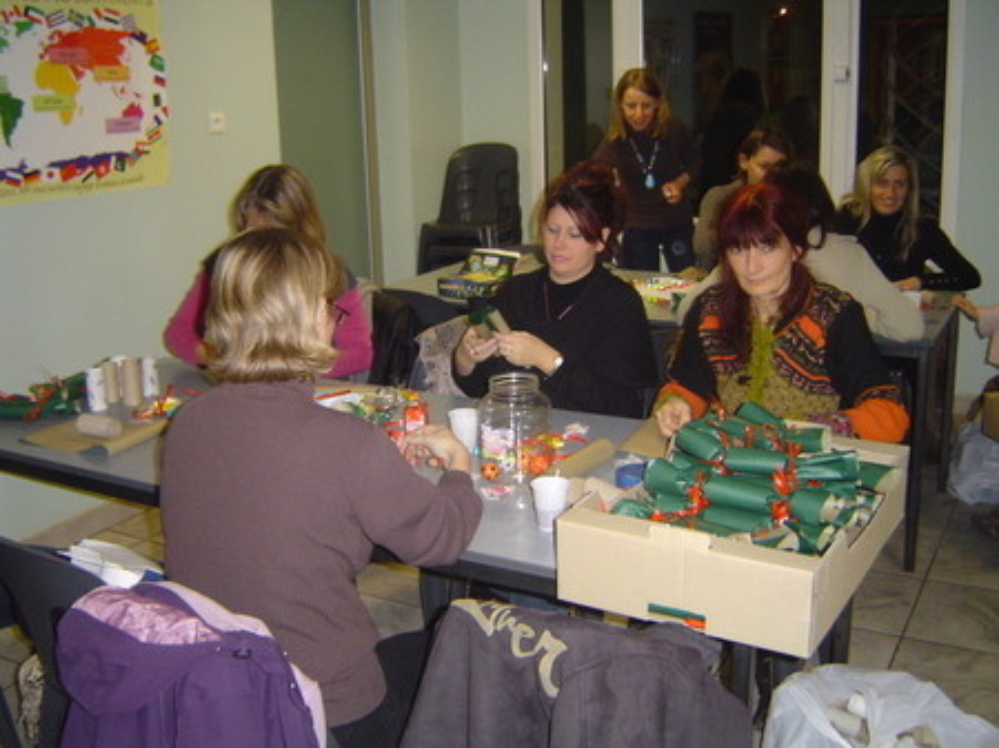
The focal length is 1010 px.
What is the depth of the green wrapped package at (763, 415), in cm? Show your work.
Edges: (739, 405), (783, 431)
Actual size ≈ 9.8 cm
Apparent size = sqrt((783 - 739)^2 + (431 - 405)^2) = 51 px
Depth = focal length * actual size / apparent size = 1010 * 9.8 / 51 = 194.1 cm
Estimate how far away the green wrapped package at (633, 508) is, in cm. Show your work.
Edges: (613, 505), (652, 512)
Actual size ≈ 6.5 cm
Apparent size = sqrt((652 - 613)^2 + (512 - 505)^2) = 40 px
Depth = focal length * actual size / apparent size = 1010 * 6.5 / 40 = 164.1 cm
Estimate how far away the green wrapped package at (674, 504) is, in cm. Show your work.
Edges: (654, 500), (689, 506)
Actual size ≈ 5.9 cm
Apparent size = sqrt((689 - 654)^2 + (506 - 500)^2) = 36 px
Depth = focal length * actual size / apparent size = 1010 * 5.9 / 36 = 165.5 cm
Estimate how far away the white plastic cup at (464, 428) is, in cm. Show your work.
Edges: (470, 407), (470, 454)
Actual size ≈ 10.2 cm
Apparent size = 454 - 407 = 47 px
Depth = focal length * actual size / apparent size = 1010 * 10.2 / 47 = 219.2 cm
